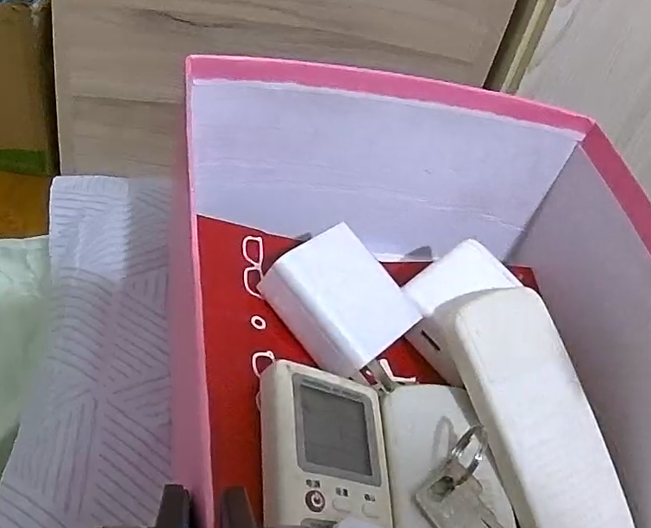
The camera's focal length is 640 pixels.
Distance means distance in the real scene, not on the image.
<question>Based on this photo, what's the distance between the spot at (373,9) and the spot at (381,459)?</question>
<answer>The distance separating the spot at (373,9) and the spot at (381,459) is roughly 49.4 cm.</answer>
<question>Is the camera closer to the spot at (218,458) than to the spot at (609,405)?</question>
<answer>Yes</answer>
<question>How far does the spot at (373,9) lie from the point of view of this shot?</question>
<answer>In camera coordinates, the spot at (373,9) has a depth of 61.2 cm.</answer>
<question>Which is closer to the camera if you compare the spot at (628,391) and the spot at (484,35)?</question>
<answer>In the comparison between the spot at (628,391) and the spot at (484,35), the closer to the camera is the spot at (628,391).</answer>
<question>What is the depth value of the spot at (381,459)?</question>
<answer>The spot at (381,459) appears at a camera distance of 24.7 cm.</answer>
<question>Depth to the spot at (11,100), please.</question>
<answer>From the viewpoint of this photo, the spot at (11,100) is 72.2 cm away.</answer>
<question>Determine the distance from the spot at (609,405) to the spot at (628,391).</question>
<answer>The segment joining the spot at (609,405) and the spot at (628,391) has a length of 1.5 cm.</answer>
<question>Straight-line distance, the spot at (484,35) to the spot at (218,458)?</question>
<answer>The Euclidean distance from the spot at (484,35) to the spot at (218,458) measures 56.0 cm.</answer>
